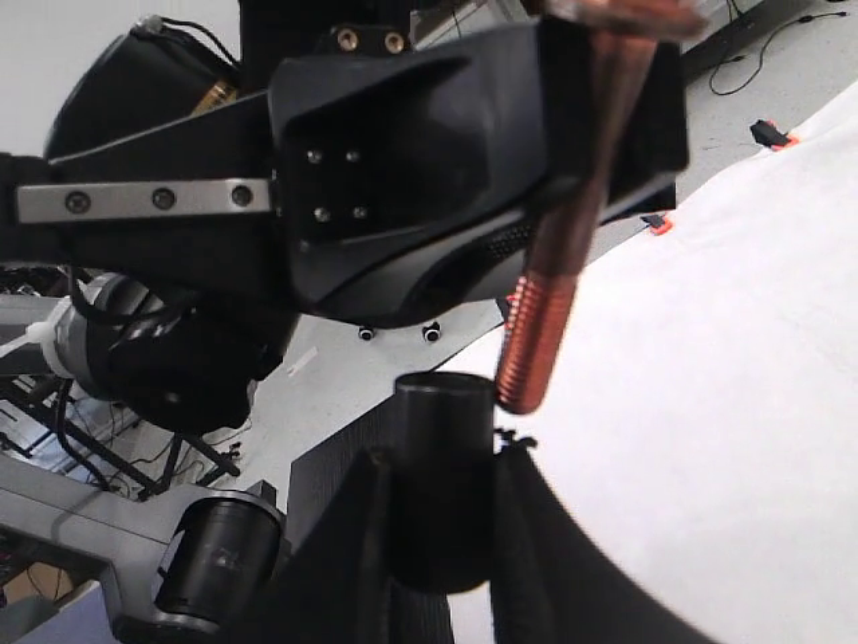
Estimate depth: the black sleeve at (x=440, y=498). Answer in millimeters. 103 millimeters
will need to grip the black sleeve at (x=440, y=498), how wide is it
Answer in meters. 0.016 meters
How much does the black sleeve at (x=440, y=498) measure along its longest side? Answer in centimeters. 3.4 centimeters
